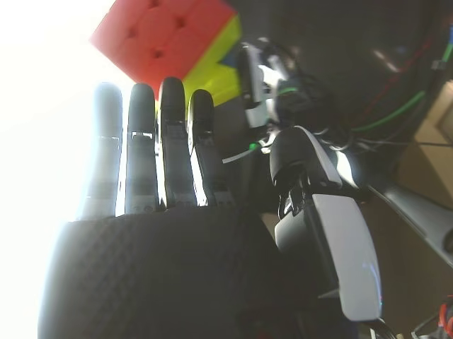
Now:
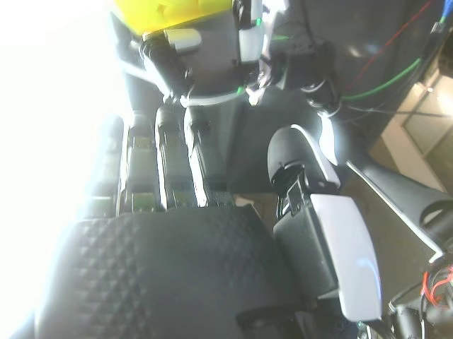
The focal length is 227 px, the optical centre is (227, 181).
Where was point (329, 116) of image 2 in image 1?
[341, 149]
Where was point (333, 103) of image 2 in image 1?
[342, 139]
